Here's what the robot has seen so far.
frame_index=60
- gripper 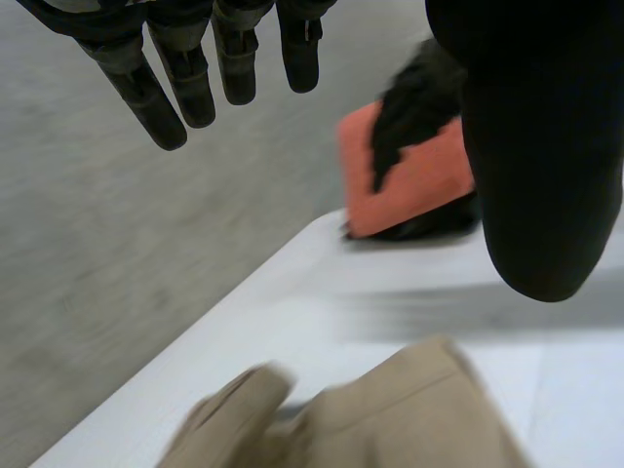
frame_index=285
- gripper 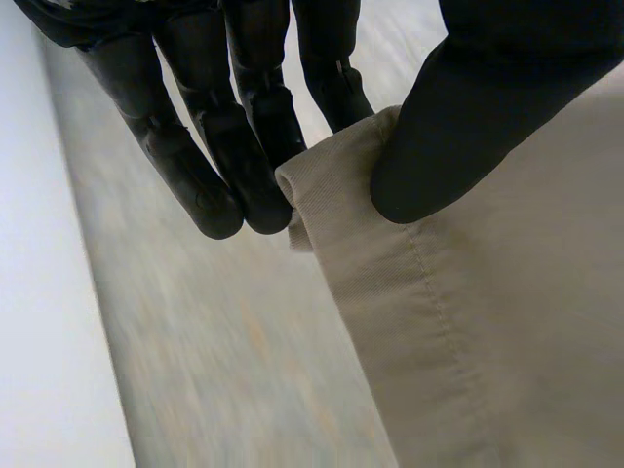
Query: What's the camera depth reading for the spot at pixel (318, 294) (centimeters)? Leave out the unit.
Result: 52.4
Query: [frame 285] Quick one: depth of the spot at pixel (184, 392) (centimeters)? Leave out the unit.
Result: 55.6
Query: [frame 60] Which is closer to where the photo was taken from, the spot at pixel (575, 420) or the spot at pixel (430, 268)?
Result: spot at pixel (575, 420)
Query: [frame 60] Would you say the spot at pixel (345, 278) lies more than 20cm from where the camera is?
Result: Yes
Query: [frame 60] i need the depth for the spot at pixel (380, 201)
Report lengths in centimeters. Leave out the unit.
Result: 54.2
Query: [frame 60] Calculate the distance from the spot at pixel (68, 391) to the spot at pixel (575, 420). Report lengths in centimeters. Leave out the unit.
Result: 58.3
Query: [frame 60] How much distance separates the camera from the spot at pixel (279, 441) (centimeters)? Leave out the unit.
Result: 27.9
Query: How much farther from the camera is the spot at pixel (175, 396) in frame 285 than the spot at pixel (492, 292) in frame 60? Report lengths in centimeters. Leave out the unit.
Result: 17.6
